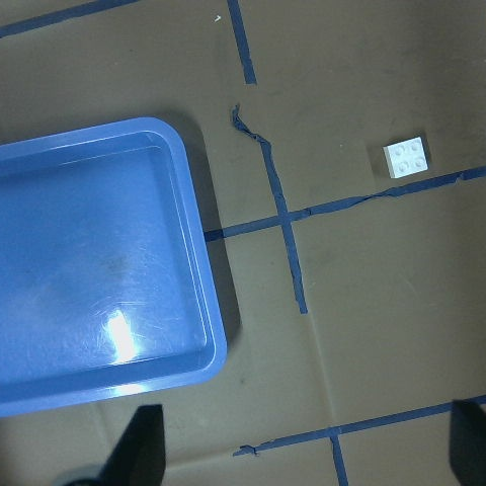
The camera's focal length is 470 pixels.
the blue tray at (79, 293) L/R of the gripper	Left.
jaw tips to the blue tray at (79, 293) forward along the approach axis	33.2 cm.
